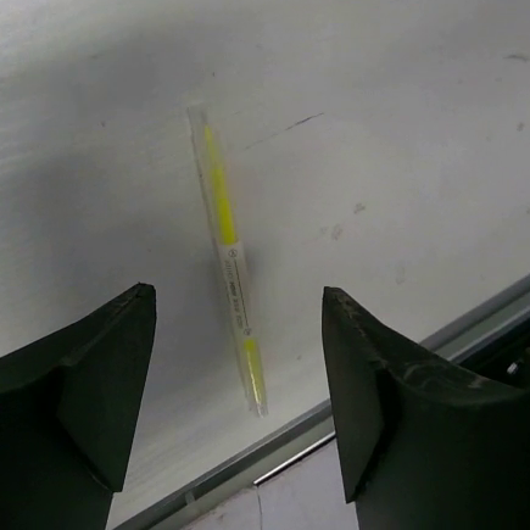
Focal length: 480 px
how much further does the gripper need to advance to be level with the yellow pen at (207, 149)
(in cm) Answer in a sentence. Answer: The yellow pen at (207, 149) lies ahead of the gripper tips, along the gripper axis, by 5.2 cm.
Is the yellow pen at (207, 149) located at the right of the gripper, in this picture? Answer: no
